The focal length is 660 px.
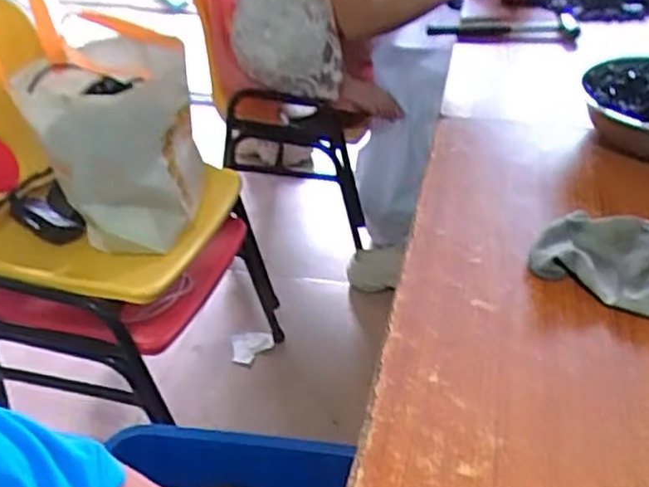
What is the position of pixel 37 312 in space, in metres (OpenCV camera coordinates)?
(-0.402, 0.097, 0.954)

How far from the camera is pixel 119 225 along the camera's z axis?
92.1 cm

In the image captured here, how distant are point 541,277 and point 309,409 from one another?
736mm

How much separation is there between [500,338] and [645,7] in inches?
37.15

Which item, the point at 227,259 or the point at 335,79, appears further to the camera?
the point at 335,79

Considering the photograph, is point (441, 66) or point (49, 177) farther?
point (441, 66)

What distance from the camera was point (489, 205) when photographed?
0.651 metres

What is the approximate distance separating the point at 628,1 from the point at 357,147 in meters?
0.629

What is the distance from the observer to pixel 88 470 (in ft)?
0.964

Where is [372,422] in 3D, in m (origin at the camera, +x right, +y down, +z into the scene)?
(0.033, 0.122, 0.449)

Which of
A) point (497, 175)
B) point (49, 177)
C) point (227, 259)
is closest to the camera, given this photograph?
point (497, 175)

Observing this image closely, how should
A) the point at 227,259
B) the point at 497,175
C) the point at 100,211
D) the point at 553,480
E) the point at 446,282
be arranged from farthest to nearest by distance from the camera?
the point at 227,259 → the point at 100,211 → the point at 497,175 → the point at 446,282 → the point at 553,480

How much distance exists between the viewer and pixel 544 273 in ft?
1.823

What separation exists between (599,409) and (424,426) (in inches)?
4.84

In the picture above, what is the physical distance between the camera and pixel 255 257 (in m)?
1.197

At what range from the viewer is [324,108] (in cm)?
138.1

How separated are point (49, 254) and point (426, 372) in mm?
655

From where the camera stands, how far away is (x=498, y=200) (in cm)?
65.9

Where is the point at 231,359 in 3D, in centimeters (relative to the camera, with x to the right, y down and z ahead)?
(-18.1, 22.6, 129.8)

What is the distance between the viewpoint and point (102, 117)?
2.628 feet

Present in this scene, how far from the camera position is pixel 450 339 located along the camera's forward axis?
503 mm

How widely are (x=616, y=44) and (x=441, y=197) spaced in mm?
679

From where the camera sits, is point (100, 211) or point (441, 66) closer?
point (100, 211)
